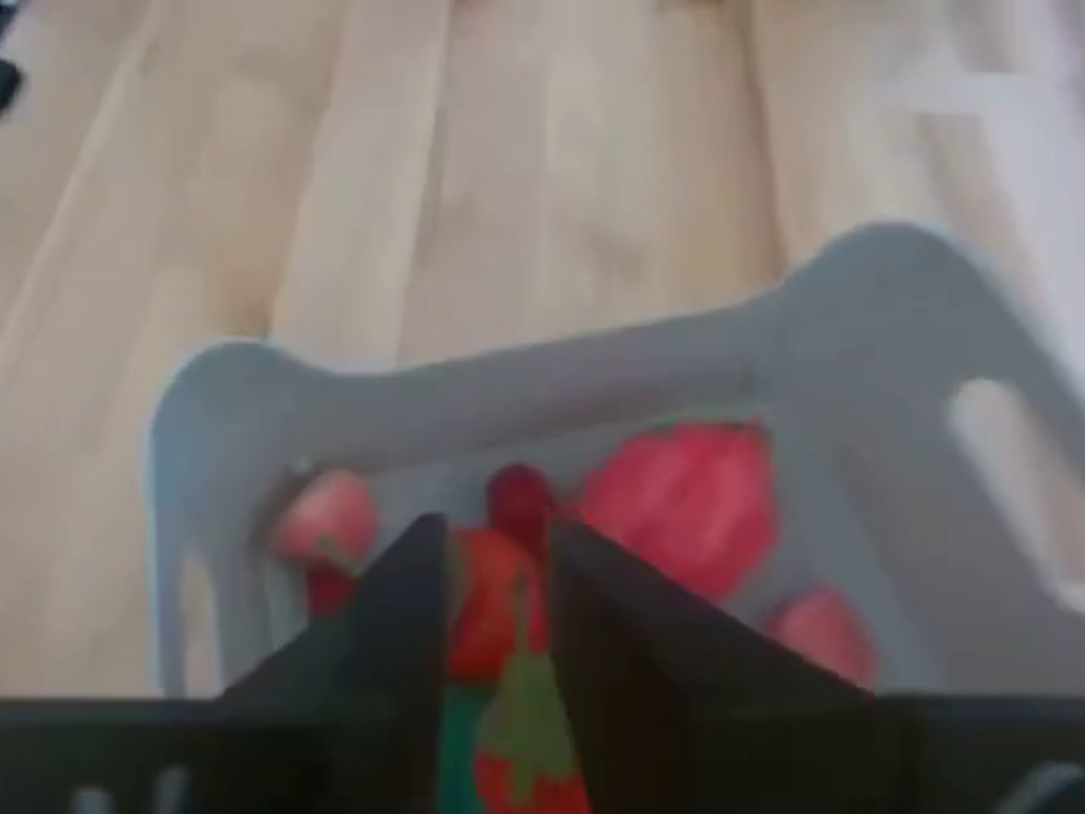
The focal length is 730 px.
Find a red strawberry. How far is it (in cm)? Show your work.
Position in the image: (814, 625)
Edge pixels: (789, 604), (875, 658)
Size in pixels = √((875 - 789)² + (658 - 604)²) = 102 px
Real size ≈ 2.8 cm
Distance = focal length × real size / size in pixels = 730 × 2.8 / 102 = 20.0 cm
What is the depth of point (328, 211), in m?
0.280
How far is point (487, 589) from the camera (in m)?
0.176
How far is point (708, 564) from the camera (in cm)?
17.5
